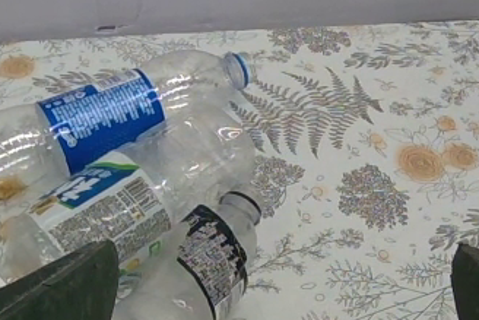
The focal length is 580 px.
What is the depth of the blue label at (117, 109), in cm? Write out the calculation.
Physical span ≈ 7.5 cm
Endpoints: (57, 137), (155, 92)
Span in the image = √((155 - 57)² + (137 - 92)²) = 108 px
Depth = focal length · physical span / span in the image = 580 · 7.5 / 108 = 40.3 cm
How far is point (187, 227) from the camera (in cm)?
35.9
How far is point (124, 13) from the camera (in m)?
0.526
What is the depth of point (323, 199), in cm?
45.1
